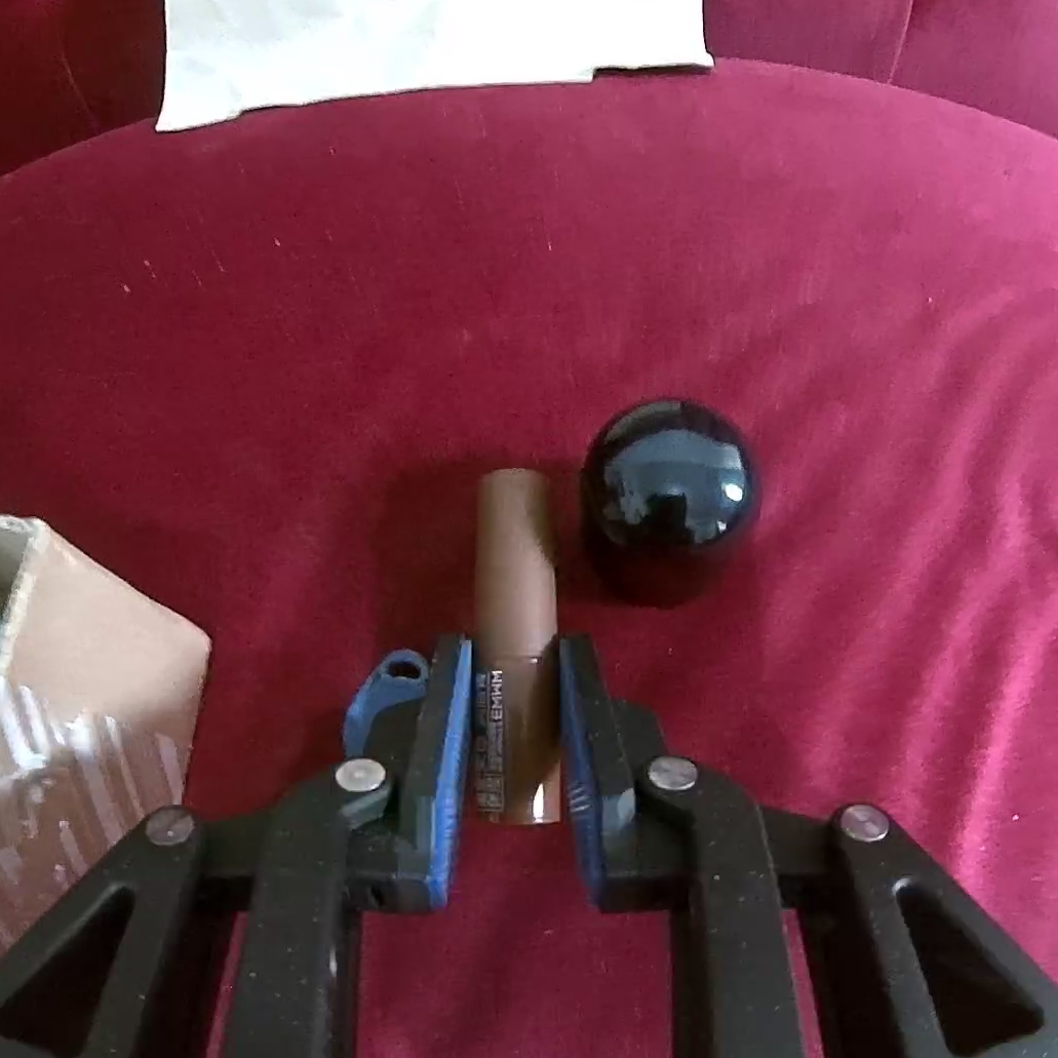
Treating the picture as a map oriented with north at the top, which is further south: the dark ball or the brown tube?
the brown tube
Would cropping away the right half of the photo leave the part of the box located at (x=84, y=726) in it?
yes
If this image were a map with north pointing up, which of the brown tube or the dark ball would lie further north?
the dark ball
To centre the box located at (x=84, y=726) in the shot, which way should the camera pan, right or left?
left
